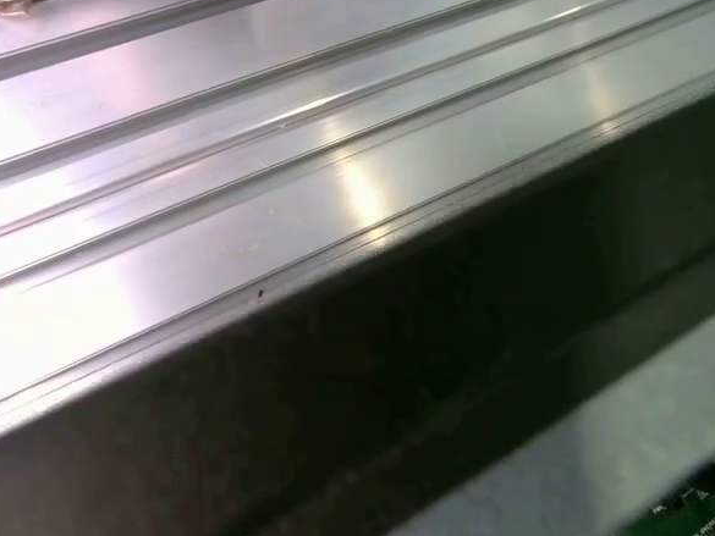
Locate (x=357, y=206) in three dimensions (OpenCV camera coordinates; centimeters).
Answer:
(0.0, -2.7, 21.1)

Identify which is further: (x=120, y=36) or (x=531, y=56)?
(x=531, y=56)

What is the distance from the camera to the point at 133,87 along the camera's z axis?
19.1cm

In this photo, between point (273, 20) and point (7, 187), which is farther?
point (273, 20)

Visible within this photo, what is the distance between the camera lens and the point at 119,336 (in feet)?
0.60

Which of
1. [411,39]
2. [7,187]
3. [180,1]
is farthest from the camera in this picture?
[411,39]

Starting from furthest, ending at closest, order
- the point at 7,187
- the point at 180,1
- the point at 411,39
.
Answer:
1. the point at 411,39
2. the point at 180,1
3. the point at 7,187

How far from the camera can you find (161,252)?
189mm

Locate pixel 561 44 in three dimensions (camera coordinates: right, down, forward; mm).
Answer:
(103, -113, 246)

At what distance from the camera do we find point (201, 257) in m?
0.19

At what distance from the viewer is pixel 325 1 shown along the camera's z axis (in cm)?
21.7

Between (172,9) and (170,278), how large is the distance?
0.11 meters

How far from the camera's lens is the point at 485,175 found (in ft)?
0.74

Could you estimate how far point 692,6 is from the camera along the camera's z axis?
0.890 feet

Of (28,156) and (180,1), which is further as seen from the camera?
(180,1)

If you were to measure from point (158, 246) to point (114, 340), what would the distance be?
4.0 centimetres

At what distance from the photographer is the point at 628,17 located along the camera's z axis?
259 millimetres

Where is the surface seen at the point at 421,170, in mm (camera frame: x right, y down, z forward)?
(29, -44, 220)

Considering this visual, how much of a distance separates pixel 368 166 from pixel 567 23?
134 millimetres

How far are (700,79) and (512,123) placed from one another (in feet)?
0.39

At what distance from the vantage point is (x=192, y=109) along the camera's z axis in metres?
0.20

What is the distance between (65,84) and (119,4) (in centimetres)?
4.1

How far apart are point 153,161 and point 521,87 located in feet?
0.57
